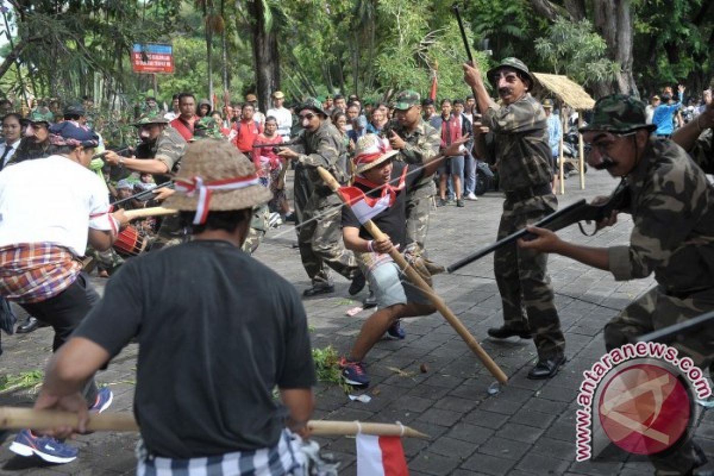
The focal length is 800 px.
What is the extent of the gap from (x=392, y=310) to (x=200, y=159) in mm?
3210

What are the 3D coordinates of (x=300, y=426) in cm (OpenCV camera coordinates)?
(-20, 66, 278)

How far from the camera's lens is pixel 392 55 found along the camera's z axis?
2762 cm

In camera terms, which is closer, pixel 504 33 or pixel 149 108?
pixel 149 108

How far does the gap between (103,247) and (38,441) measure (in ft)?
3.88

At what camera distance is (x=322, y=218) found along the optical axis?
8.40 meters

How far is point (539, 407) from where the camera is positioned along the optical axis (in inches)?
204

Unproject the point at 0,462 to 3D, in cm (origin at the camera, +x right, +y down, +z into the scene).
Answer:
(-205, 129, 459)

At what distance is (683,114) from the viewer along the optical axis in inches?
1048

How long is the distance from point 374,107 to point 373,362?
940cm

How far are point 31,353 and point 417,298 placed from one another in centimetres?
350

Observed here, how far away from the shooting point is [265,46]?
2309 centimetres

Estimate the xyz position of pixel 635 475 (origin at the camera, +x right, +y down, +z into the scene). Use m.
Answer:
(1.47, 1.25, 4.21)

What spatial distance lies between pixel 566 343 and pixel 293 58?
3037 cm

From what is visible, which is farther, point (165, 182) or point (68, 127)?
point (165, 182)

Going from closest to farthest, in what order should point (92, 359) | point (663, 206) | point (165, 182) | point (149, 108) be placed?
point (92, 359), point (663, 206), point (165, 182), point (149, 108)

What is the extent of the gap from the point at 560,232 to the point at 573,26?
1473cm

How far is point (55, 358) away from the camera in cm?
239

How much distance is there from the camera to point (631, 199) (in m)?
4.15

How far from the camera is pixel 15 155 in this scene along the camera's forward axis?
32.0 feet

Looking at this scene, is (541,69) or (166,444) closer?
(166,444)

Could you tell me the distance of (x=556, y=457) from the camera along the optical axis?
4.45 m

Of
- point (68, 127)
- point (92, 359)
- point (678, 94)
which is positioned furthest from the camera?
point (678, 94)
